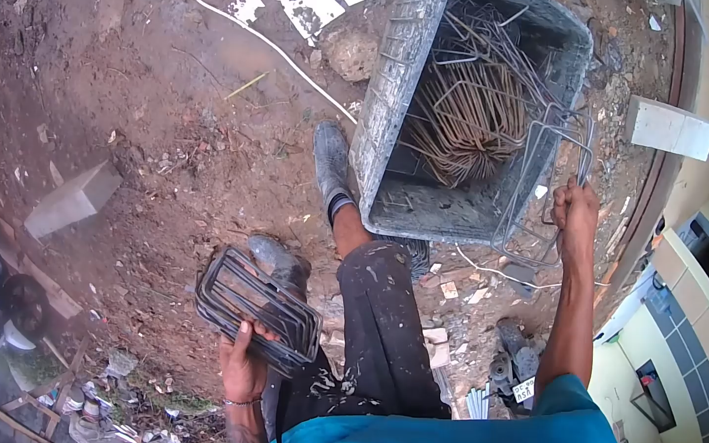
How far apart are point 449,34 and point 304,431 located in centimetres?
88.9

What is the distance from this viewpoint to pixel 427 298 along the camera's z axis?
148.1 centimetres

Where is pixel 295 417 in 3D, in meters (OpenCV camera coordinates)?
(-0.094, 0.324, 0.417)

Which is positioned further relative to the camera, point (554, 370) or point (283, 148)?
point (283, 148)

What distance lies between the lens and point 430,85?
0.649 metres

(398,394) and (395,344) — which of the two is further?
(395,344)

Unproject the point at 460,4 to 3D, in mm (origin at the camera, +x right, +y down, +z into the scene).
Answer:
(282, -560, 604)

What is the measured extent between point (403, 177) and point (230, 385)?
749 mm

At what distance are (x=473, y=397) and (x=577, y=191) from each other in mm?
3471

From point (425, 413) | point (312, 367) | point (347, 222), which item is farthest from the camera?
point (347, 222)

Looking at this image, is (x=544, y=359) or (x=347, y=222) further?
(x=347, y=222)

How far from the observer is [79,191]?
64.7cm

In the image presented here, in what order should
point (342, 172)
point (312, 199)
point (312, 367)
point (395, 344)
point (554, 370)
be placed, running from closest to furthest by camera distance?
point (554, 370) < point (395, 344) < point (312, 367) < point (342, 172) < point (312, 199)

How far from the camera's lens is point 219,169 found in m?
0.951

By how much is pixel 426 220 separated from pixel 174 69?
0.825 metres

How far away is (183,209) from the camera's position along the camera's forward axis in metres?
0.998

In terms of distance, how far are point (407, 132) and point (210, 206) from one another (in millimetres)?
720

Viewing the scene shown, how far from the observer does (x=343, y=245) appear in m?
0.687

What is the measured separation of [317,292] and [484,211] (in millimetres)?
815

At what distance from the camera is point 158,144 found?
832 mm

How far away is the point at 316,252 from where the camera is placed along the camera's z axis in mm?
1163

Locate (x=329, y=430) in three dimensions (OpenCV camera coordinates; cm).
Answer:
(-3.4, 30.4, 36.3)

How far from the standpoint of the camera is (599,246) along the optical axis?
5.067 ft
